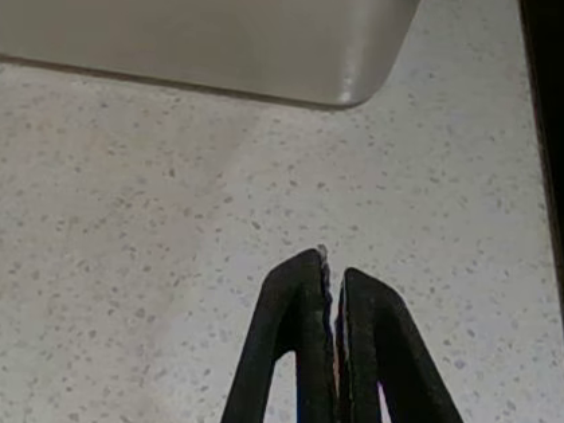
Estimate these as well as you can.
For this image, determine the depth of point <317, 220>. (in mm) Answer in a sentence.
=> Measured from the camera, point <317, 220> is 380mm away.
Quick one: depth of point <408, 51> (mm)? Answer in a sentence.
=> Seen from the camera, point <408, 51> lies at a depth of 460mm.
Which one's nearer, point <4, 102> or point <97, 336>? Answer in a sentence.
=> Of point <4, 102> and point <97, 336>, the lower depth value goes to point <97, 336>.
